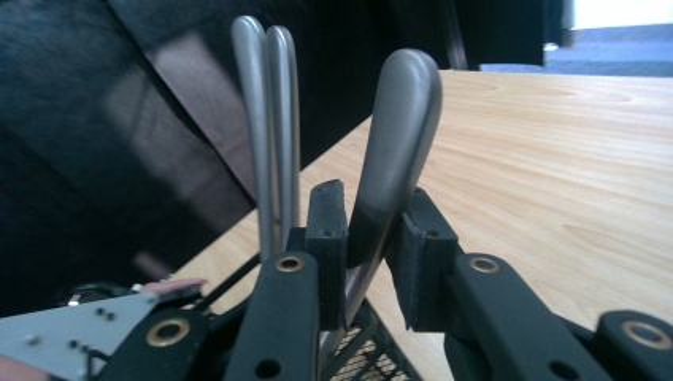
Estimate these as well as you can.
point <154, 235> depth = 112 cm
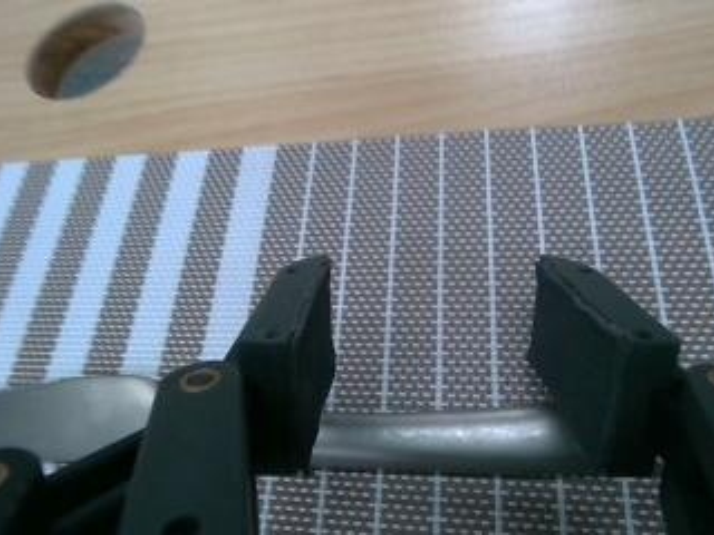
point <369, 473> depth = 11 cm
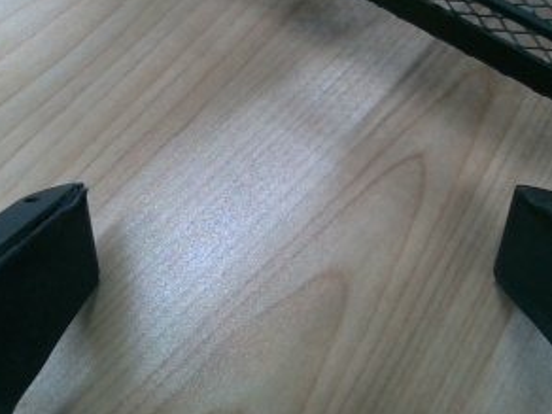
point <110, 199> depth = 14 cm
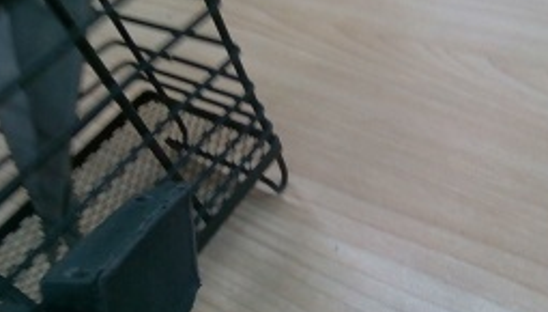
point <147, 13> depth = 35 cm
